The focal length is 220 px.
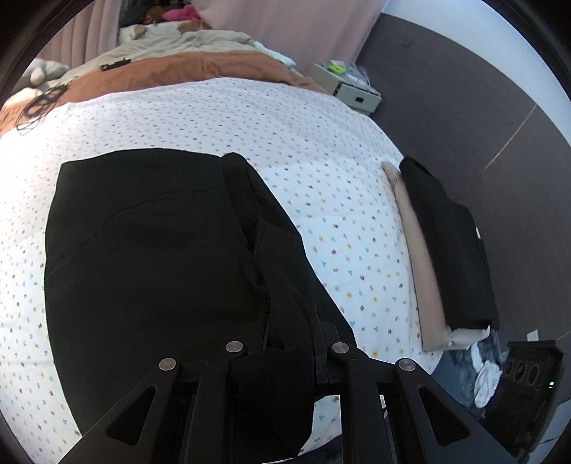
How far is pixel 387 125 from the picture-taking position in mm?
1251

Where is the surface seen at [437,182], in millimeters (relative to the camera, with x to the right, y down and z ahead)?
(326, -143, 376)

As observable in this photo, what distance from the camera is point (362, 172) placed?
0.42m

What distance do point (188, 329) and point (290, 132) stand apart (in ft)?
1.43

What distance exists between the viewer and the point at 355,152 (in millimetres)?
476

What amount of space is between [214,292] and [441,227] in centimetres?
35.3

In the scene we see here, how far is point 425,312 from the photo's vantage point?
280 mm

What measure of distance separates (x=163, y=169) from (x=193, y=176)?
0.132 feet

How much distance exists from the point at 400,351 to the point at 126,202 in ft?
1.25

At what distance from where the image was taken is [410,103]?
1042 mm

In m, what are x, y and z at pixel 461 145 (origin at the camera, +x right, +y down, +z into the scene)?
(1.026, -0.602, 0.867)

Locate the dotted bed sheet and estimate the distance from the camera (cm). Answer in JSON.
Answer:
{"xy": [321, 150], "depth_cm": 42.4}

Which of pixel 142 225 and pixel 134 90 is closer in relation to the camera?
pixel 142 225

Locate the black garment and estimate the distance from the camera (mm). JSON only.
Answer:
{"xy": [150, 250], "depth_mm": 173}

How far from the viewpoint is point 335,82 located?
106.2 centimetres

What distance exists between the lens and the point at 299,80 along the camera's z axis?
0.67 m

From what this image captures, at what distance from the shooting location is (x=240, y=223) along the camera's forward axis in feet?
0.67

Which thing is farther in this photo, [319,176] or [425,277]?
[319,176]

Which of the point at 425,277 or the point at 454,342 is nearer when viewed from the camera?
the point at 454,342
